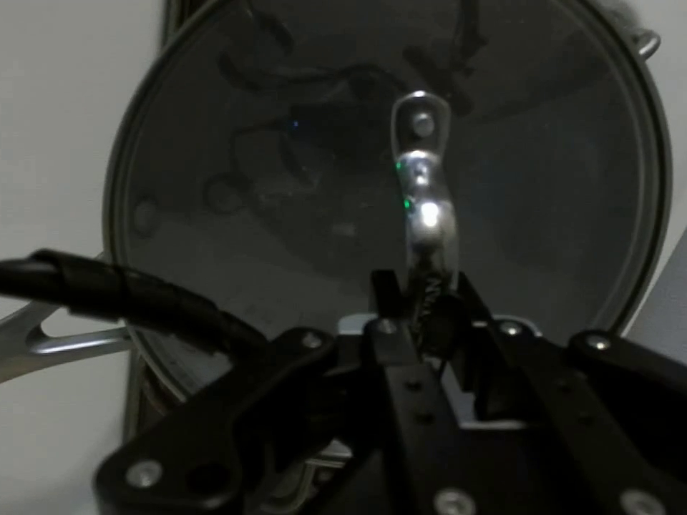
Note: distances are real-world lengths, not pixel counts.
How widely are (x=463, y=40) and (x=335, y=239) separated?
86mm

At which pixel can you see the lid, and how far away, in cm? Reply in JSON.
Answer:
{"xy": [308, 251], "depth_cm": 21.3}

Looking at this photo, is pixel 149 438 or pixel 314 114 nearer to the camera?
pixel 149 438

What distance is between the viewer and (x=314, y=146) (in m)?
0.199

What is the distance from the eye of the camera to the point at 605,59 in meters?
0.185

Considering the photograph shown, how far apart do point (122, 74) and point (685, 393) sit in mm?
241

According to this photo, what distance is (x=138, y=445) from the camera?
86 mm

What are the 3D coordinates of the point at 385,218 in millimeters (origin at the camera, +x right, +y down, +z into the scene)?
(16, -15, 207)

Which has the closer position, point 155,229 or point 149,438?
point 149,438

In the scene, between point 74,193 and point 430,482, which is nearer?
point 430,482

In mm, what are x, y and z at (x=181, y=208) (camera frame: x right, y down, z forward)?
(-63, -19, 203)

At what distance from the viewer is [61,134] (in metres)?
0.246

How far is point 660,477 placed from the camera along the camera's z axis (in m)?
0.075

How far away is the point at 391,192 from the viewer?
0.204 m

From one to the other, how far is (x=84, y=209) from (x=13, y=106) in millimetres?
56

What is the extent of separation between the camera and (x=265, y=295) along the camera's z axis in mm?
219

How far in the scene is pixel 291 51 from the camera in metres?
0.183

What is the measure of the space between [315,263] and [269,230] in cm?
2.3
